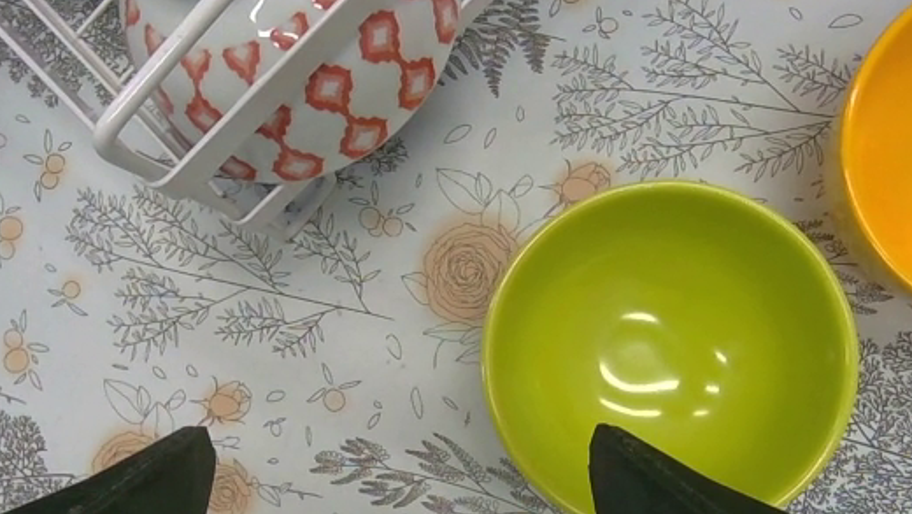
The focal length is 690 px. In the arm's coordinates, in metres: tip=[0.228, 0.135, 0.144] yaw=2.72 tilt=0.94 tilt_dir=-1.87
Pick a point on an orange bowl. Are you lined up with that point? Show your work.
Orange bowl: pixel (905, 104)
Going straight down, the gripper lands at: (460, 418)
Error right in the image ~ 0.157 m
Error up in the image ~ 0.110 m
Image right, in the arm's axes = (cos(yaw), sin(yaw)) = (cos(2.72), sin(2.72)) = (-0.912, 0.409)
Image up, in the arm's axes = (-sin(yaw), cos(yaw)) = (-0.409, -0.912)
Move = error right * image right + error up * image up = 0.157 * (-0.912, 0.409) + 0.110 * (-0.409, -0.912) = (-0.188, -0.036) m
New position = tip + move = (0.228, 0.135) + (-0.188, -0.036) = (0.040, 0.099) m
Distance to move = sqrt((-0.188)**2 + (-0.036)**2) = 0.191 m
Lined up (within 0.02 m)? 0.191 >= 0.02, so no
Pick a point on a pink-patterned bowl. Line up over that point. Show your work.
Pink-patterned bowl: pixel (356, 100)
Going straight down, the gripper lands at: (460, 418)
Error right in the image ~ -0.023 m
Error up in the image ~ 0.098 m
Image right, in the arm's axes = (cos(yaw), sin(yaw)) = (cos(2.72), sin(2.72)) = (-0.912, 0.409)
Image up, in the arm's axes = (-sin(yaw), cos(yaw)) = (-0.409, -0.912)
Move = error right * image right + error up * image up = -0.023 * (-0.912, 0.409) + 0.098 * (-0.409, -0.912) = (-0.019, -0.099) m
New position = tip + move = (0.228, 0.135) + (-0.019, -0.099) = (0.209, 0.036) m
Distance to move = sqrt((-0.019)**2 + (-0.099)**2) = 0.101 m
Lined up before the move (within 0.02 m)? 0.101 >= 0.02, so no
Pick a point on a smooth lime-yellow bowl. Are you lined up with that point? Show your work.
Smooth lime-yellow bowl: pixel (672, 314)
Going straight down, the gripper lands at: (460, 418)
Error right in the image ~ 0.076 m
Error up in the image ~ 0.038 m
Image right, in the arm's axes = (cos(yaw), sin(yaw)) = (cos(2.72), sin(2.72)) = (-0.912, 0.409)
Image up, in the arm's axes = (-sin(yaw), cos(yaw)) = (-0.409, -0.912)
Move = error right * image right + error up * image up = 0.076 * (-0.912, 0.409) + 0.038 * (-0.409, -0.912) = (-0.085, -0.004) m
New position = tip + move = (0.228, 0.135) + (-0.085, -0.004) = (0.143, 0.131) m
Distance to move = sqrt((-0.085)**2 + (-0.004)**2) = 0.085 m
Lined up (within 0.02 m)? 0.085 >= 0.02, so no
